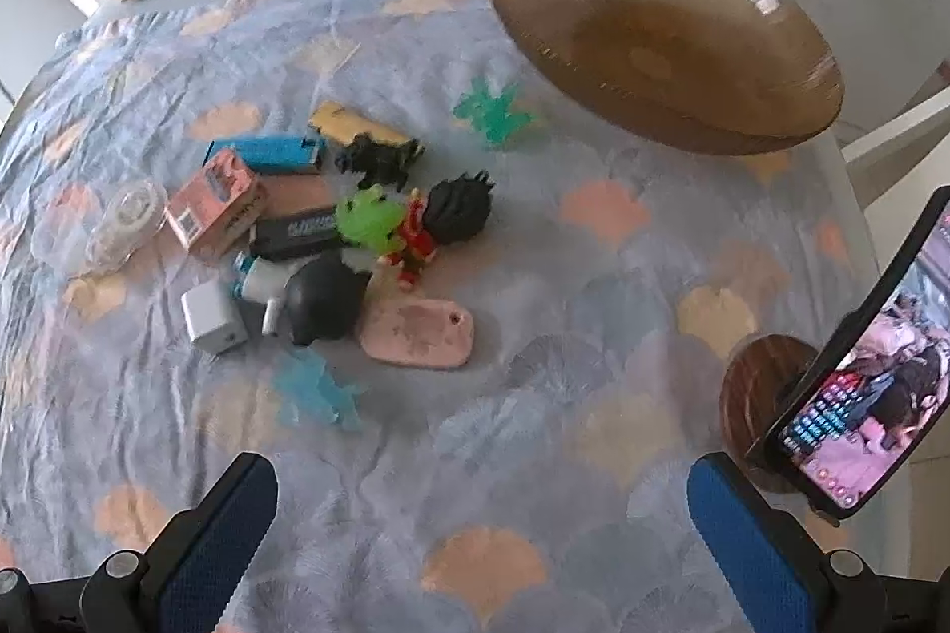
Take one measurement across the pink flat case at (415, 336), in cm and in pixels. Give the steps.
Actual size ≈ 3.4 cm
Edge pixels: (413, 365), (419, 297)
Apparent size = √((419 - 413)² + (365 - 297)²) = 68 px
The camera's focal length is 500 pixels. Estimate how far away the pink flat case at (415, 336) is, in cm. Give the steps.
Distance from the camera = focal length · actual size / apparent size = 500 · 3.4 / 68 = 25.0 cm
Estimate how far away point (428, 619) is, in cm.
20.0
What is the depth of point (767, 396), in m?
0.235
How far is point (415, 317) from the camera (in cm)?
24.5
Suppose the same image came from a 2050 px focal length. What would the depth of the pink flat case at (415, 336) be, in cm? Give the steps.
Distance from the camera = focal length · actual size / apparent size = 2050 · 3.4 / 68 = 102.5 cm
